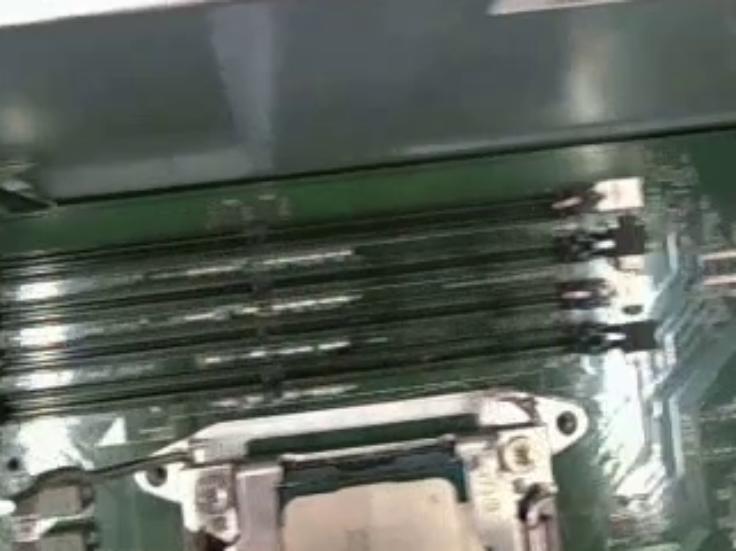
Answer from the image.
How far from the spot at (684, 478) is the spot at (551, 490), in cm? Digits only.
3.4

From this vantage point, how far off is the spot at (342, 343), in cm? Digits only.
20.8

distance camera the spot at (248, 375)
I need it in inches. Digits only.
8.1

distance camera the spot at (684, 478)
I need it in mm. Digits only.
217

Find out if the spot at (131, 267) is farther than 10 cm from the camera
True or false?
true

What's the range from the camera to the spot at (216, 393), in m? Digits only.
0.206

